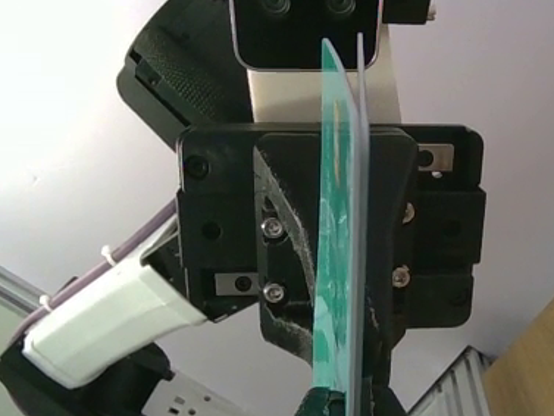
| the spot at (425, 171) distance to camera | 189 millimeters |
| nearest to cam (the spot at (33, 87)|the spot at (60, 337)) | the spot at (60, 337) |
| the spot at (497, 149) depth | 653 millimeters |
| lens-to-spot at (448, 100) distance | 646 millimeters |
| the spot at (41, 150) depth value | 749 millimeters |
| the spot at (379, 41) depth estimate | 173 millimeters |
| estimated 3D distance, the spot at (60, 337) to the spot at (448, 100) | 467 millimeters |
